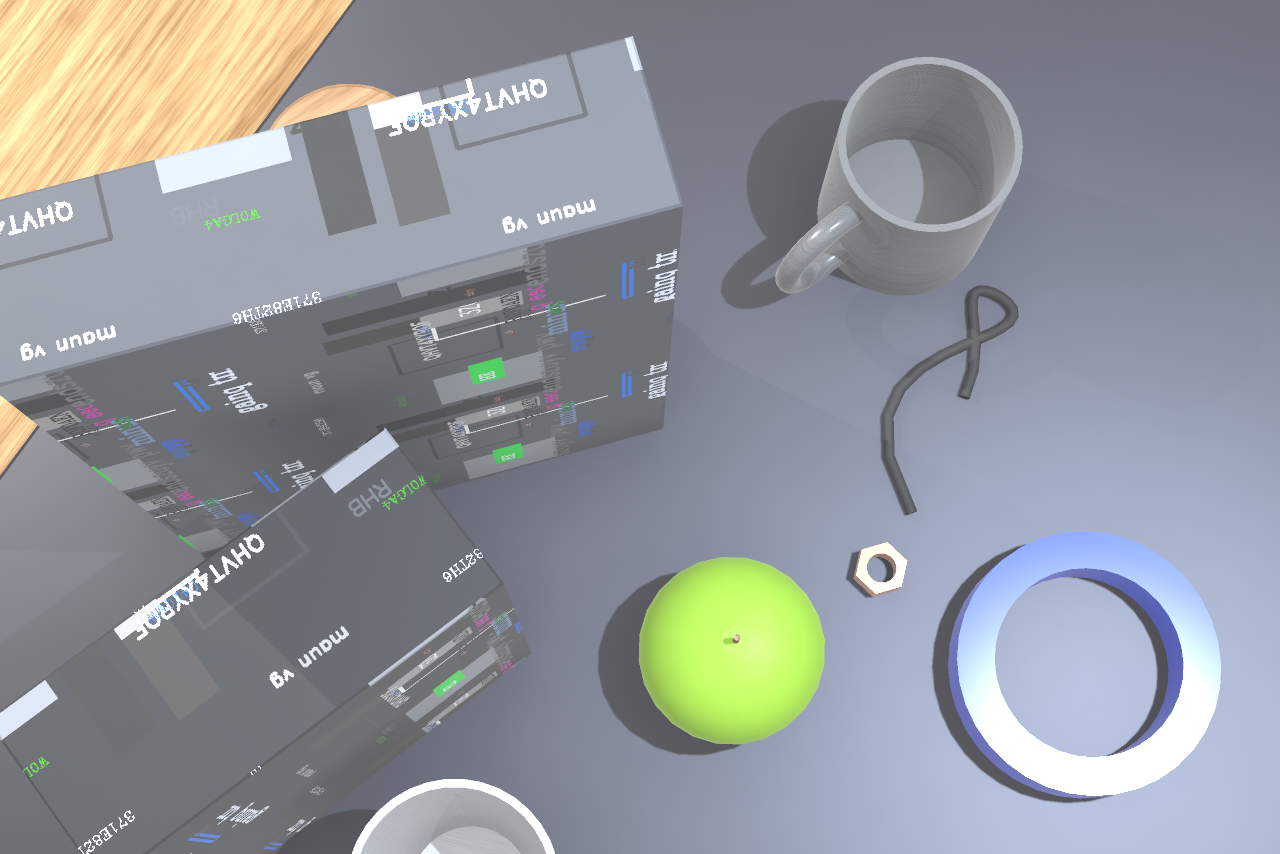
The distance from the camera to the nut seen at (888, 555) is 87 centimeters.
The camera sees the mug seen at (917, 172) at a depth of 91 centimeters.
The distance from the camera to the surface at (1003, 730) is 84 centimeters.
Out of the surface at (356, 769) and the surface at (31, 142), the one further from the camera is the surface at (31, 142).
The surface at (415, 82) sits 92 centimeters from the camera.
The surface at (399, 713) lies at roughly 76 centimeters from the camera.
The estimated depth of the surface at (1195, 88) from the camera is 92 centimeters.
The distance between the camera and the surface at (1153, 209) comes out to 91 centimeters.
